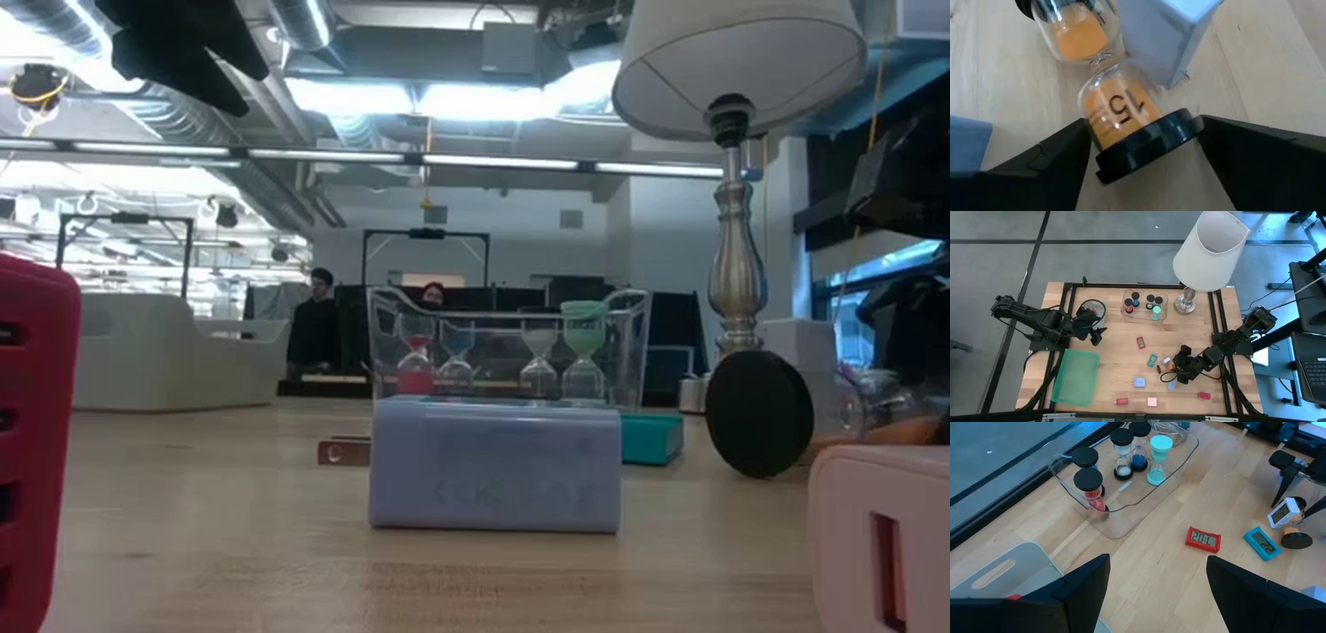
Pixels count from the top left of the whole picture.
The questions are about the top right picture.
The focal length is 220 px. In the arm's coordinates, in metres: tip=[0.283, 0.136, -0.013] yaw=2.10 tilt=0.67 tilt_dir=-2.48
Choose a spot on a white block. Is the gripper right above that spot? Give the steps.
White block: pixel (1171, 15)
Spot straight below the gripper: (1148, 126)
Error right in the image: about 0.007 m
Error up in the image: about 0.024 m
Image right, in the arm's axes = (cos(yaw), sin(yaw)) = (cos(2.10), sin(2.10)) = (-0.505, 0.863)
Image up, in the arm's axes = (-sin(yaw), cos(yaw)) = (-0.863, -0.505)
Move = error right * image right + error up * image up = 0.007 * (-0.505, 0.863) + 0.024 * (-0.863, -0.505) = (-0.024, -0.006) m
Goal = tip + move = (0.283, 0.136) + (-0.024, -0.006) = (0.259, 0.130) m
Length of the move = sqrt((-0.024)^2 + (-0.006)^2) = 0.025 m
Lined up (within 0.02 m)? 0.025 >= 0.02, so no
